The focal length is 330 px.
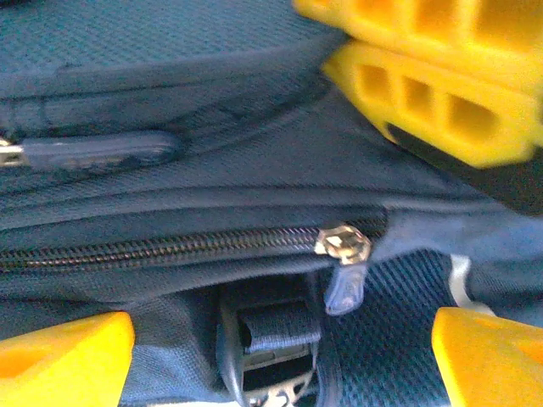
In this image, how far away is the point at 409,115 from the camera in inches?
2.69

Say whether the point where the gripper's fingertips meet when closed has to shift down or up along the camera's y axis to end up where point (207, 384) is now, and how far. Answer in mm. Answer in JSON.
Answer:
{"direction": "down", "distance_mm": 22}

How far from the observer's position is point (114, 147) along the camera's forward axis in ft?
0.249

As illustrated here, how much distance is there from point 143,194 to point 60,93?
0.029 meters

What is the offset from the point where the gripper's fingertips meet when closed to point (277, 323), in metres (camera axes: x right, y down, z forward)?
(-0.001, -0.001, 0.003)

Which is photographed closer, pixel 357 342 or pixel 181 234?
pixel 181 234

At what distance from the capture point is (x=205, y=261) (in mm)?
92

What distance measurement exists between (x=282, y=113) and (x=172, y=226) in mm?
44

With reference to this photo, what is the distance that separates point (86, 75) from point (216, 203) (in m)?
0.042

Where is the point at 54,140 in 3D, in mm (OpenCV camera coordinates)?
(-49, -14, 73)

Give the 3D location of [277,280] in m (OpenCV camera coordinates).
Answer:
(0.000, 0.024, 0.104)

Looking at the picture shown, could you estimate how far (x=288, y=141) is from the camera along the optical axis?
3.71 inches

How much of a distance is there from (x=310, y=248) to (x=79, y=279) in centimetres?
6.3

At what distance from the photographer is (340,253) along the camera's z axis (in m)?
0.099

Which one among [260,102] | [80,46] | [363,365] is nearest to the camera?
[80,46]

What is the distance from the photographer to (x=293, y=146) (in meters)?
0.095

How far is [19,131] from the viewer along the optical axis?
0.071 m

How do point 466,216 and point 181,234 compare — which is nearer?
point 181,234

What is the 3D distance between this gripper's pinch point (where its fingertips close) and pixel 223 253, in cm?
2.6

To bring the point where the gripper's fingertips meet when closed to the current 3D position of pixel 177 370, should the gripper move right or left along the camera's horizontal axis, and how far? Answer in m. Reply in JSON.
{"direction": "left", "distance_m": 0.031}

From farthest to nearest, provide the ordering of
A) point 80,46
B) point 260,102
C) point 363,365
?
point 363,365 → point 260,102 → point 80,46

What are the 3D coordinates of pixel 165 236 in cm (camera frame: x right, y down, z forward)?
(-3.0, 0.9, 9.1)

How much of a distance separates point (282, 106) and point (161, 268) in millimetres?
55

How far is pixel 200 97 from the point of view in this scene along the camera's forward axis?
0.258ft

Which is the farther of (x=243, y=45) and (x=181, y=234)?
(x=181, y=234)

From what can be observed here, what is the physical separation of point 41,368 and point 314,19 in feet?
0.296

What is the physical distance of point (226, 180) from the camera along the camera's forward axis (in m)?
0.090
